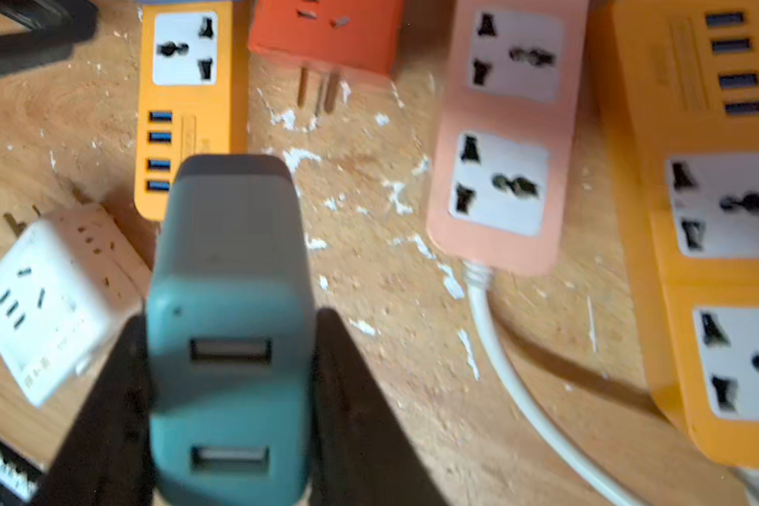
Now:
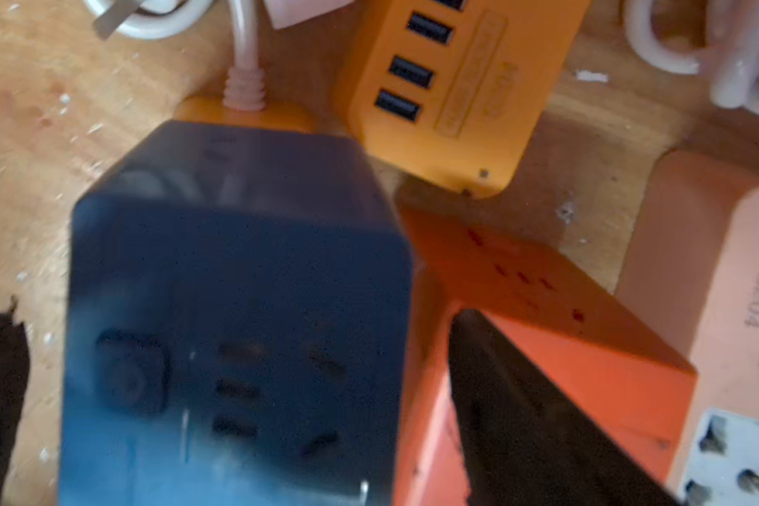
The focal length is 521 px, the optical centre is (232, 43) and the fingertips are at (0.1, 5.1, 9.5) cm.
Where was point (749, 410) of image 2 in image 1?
[507, 5]
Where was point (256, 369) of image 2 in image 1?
out of view
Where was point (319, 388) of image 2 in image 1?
out of view
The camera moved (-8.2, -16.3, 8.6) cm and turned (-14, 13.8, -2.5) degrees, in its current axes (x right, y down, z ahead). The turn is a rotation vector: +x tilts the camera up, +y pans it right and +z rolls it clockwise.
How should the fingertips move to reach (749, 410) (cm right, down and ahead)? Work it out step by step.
Match in image 1: (507, 5)
Lens distortion: small
Corrected for the turn = (507, 5) rotated by (14, -13.8, 2.5) degrees = (374, -110)
Disparity in y = -110 - 410 = -520 px
Pixels from centre = -110 - 43 = -153 px
Depth = (focal length · move down - pixels from centre · move ahead) / disparity = (521 · (-16.3) - (-153) · 8.6) / (-520) = (-8492.3 - (-1315.8)) / (-520) = -7176.5 / (-520) = 13.8 cm
Right of the camera ≈ 13.7 cm
Down from the camera ≈ 9.1 cm
Offset = (right, down, depth) - fingertips = (13.7, 9.1, 13.8) - (0.1, 5.1, 9.5) = (13.6, 4.0, 4.3) cm
Is that point where the fingertips would close? no
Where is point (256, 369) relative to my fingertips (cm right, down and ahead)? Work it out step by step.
Match in image 1: out of view, so can't triangulate
Depth ≈ 8.8 cm
Right of the camera ≈ 0.4 cm
Down from the camera ≈ 5.2 cm
Offset = (right, down, depth) - fingertips = (0.4, 5.2, 8.8) - (0.1, 5.1, 9.5) = (0.3, 0.1, -0.7) cm
Is that point where the fingertips would close? yes
